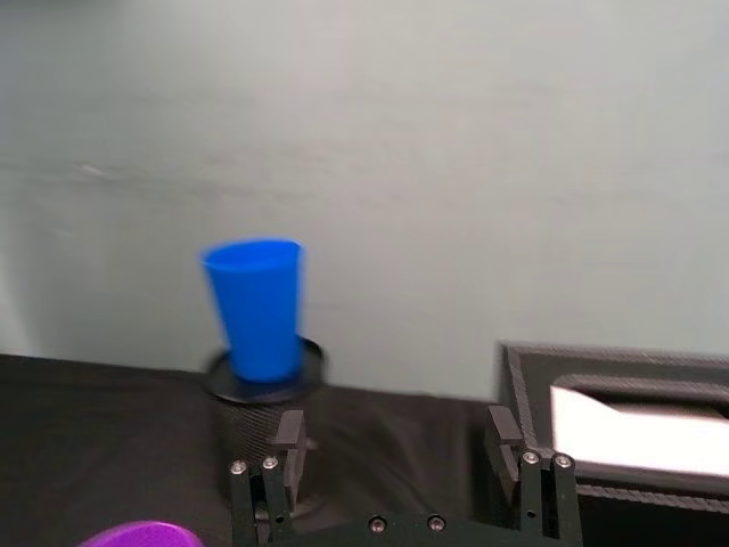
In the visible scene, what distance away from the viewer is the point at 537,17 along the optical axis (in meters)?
0.56

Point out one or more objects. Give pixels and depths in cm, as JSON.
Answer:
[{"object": "blue cup", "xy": [255, 307], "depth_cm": 26.6}, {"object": "black tissue box", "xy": [616, 423], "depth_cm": 24.5}]

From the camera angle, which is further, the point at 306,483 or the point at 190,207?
the point at 190,207

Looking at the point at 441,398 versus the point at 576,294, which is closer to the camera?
the point at 441,398

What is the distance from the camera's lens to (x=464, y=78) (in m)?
0.60

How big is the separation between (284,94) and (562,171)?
0.41m

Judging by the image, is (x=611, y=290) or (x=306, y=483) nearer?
(x=306, y=483)

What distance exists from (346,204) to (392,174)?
8.3cm

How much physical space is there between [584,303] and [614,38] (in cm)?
36.2

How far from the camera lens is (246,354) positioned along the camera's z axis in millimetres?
284

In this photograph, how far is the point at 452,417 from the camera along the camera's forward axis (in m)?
0.40

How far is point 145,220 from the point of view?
29.92 inches

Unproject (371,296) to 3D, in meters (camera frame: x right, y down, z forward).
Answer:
(0.014, 0.037, 0.735)

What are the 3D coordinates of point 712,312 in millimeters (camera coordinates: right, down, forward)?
(514, 57, 654)

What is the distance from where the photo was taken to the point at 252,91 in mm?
656

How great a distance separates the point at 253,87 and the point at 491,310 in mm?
494

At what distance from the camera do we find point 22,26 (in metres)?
0.68

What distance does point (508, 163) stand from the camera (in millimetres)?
627
